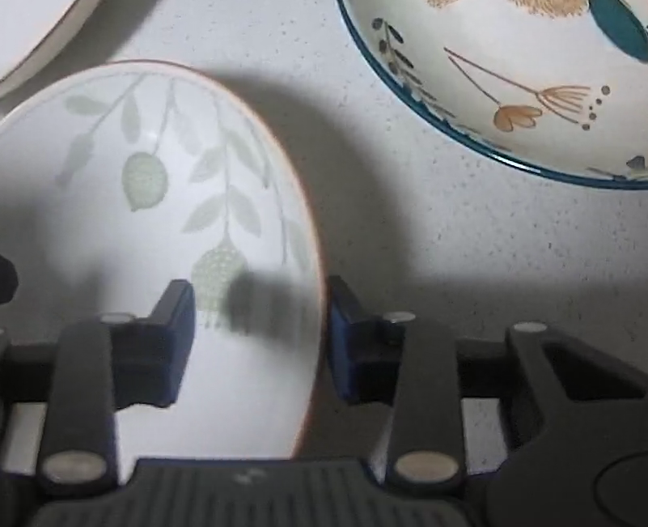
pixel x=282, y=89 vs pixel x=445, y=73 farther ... pixel x=282, y=89
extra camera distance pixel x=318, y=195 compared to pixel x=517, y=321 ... 0.03 metres
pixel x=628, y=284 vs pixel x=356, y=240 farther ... pixel x=356, y=240
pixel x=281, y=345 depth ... 0.15 metres
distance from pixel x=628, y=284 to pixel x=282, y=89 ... 0.14 metres
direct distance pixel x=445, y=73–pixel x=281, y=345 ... 0.10 metres
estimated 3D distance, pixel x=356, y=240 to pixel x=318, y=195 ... 0.02 metres
